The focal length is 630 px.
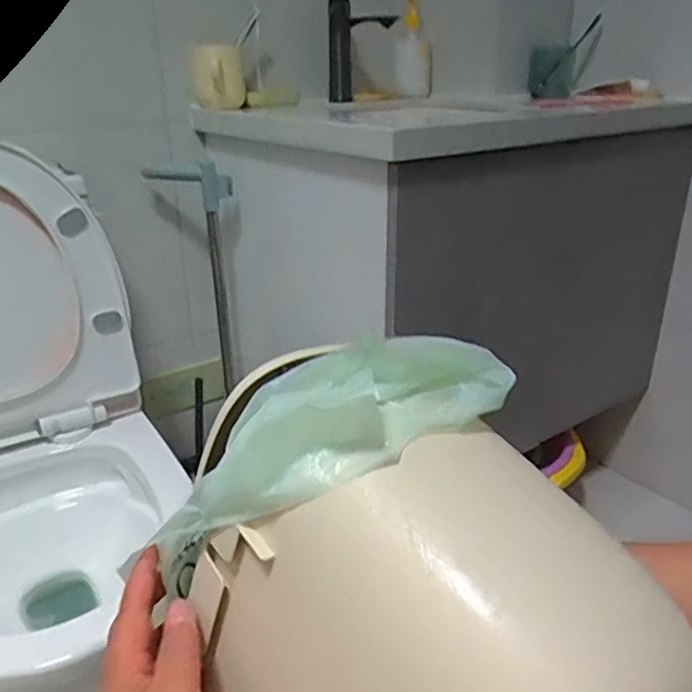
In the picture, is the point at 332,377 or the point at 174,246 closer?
the point at 332,377

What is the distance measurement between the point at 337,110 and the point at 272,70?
17.5 centimetres

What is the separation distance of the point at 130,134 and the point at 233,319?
372 millimetres

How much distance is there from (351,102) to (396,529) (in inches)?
43.48

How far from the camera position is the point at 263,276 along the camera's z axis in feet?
3.713

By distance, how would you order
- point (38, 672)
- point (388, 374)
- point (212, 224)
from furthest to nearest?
point (212, 224)
point (38, 672)
point (388, 374)

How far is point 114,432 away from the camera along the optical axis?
3.028 ft

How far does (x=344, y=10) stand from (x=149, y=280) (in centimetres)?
62.2

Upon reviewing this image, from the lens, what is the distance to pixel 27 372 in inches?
33.97

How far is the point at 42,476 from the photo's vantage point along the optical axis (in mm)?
883

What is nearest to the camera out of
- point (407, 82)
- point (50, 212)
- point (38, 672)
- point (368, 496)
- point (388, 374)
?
point (368, 496)

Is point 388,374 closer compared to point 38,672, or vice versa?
point 388,374

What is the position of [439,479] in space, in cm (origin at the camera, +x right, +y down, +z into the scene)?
(4.2, 5.9, 28.1)

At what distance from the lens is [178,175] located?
107.0 cm

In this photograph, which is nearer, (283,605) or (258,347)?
(283,605)

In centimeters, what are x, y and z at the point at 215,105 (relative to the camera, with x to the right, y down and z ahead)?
(-22.0, -40.7, 106.7)

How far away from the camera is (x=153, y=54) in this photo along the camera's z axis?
41.49 inches

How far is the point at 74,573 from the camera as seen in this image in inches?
34.54

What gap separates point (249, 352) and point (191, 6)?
602mm

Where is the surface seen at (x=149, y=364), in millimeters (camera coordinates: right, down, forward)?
(-407, 39, 1306)

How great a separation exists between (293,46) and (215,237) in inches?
15.56

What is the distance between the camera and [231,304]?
118.6cm

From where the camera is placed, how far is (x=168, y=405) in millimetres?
1250
